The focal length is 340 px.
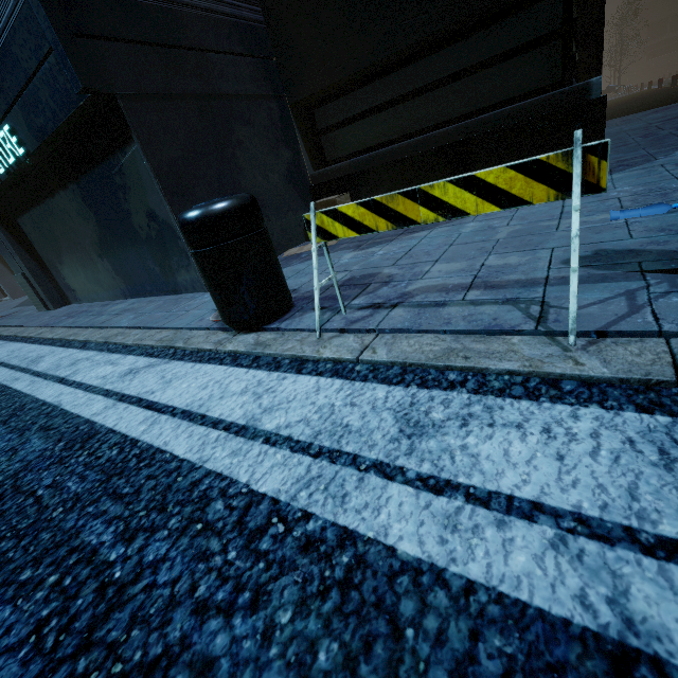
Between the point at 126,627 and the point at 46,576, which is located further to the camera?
the point at 46,576

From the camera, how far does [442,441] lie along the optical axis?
1.18 m

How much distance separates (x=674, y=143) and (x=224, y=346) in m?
6.22

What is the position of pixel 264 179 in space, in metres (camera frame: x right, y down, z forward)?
(-1.11, -2.38, 5.05)

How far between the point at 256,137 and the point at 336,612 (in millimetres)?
5582

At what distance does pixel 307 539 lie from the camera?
3.27ft

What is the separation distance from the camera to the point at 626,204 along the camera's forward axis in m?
2.76

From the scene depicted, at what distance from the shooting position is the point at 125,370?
2.74 m

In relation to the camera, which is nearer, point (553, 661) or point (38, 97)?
point (553, 661)

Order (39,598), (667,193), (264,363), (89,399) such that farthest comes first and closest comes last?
(667,193)
(89,399)
(264,363)
(39,598)

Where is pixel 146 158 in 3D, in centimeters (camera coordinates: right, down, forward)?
(-209, -196, 368)

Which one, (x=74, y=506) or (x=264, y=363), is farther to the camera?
(x=264, y=363)

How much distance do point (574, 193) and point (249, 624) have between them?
176 centimetres

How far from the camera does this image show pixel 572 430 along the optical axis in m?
1.09

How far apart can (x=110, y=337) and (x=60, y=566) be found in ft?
10.3

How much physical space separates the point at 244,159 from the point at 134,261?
2.17 m

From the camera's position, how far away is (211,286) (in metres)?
2.49

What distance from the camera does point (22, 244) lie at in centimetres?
671

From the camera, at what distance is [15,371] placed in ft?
12.1

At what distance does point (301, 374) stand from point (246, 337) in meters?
0.83

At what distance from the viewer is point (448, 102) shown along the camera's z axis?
4.74m

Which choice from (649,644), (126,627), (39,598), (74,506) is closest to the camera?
(649,644)

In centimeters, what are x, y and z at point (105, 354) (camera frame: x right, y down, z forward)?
(-235, 15, 342)
